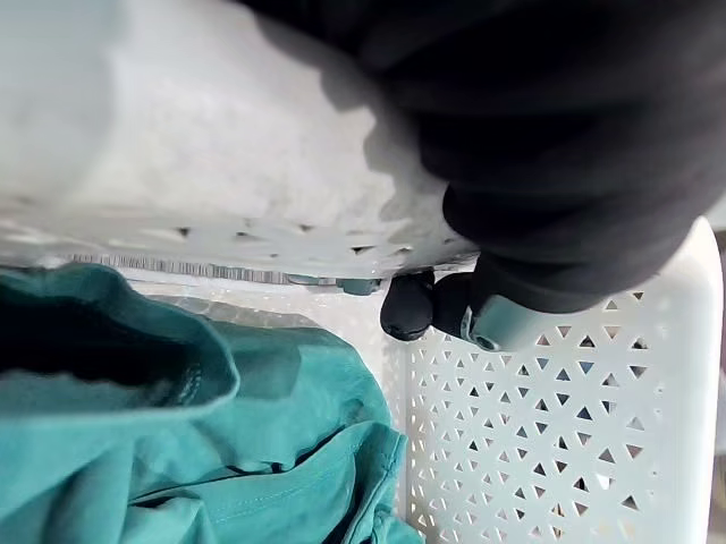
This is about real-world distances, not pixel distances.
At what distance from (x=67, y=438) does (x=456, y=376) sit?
0.18 metres

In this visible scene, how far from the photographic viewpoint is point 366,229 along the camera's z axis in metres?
0.08

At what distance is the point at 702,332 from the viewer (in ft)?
0.36

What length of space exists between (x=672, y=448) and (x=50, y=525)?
0.19 metres

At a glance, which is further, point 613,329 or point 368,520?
point 368,520

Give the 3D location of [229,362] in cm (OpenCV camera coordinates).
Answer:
(-4.6, 2.6, 10.9)

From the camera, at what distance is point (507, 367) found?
172 mm

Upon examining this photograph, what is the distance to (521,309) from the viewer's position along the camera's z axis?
0.296ft

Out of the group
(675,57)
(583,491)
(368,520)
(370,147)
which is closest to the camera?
(675,57)

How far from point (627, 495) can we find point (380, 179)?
0.16 m

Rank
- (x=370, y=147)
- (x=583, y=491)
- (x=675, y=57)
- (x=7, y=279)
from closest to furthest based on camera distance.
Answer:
(x=675, y=57), (x=370, y=147), (x=7, y=279), (x=583, y=491)

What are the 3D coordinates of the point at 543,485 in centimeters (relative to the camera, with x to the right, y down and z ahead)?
(8.0, 9.6, 16.0)

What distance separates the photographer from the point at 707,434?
0.11 meters

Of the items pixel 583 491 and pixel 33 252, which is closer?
pixel 33 252

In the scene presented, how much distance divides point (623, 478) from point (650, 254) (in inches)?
4.66

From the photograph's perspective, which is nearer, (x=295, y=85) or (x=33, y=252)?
(x=295, y=85)

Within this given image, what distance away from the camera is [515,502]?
172 millimetres

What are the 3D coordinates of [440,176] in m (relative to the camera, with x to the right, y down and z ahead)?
(0.012, -0.019, 0.064)

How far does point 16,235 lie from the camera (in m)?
0.07

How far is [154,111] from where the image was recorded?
0.05m

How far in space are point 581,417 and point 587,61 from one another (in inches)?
5.94

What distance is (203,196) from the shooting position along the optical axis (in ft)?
0.20

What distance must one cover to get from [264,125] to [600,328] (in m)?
0.14
